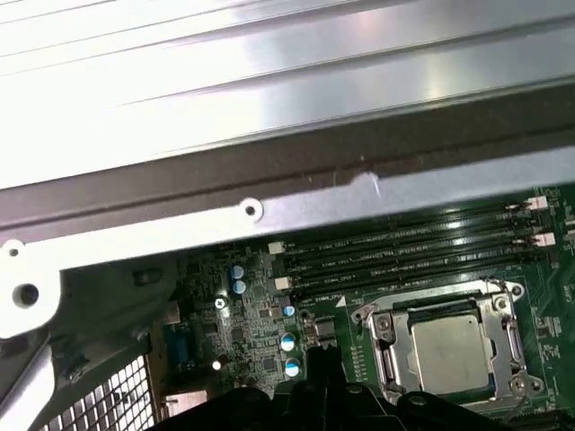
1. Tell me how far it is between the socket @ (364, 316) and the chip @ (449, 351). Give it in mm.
Approximately 51mm.
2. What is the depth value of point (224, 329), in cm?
Around 22.0cm.
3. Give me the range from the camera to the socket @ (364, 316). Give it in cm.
Maybe 21.3cm.
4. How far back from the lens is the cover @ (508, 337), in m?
It's about 0.203m away.
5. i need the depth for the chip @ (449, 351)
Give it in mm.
203mm from the camera.
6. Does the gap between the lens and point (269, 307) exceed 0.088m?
Yep
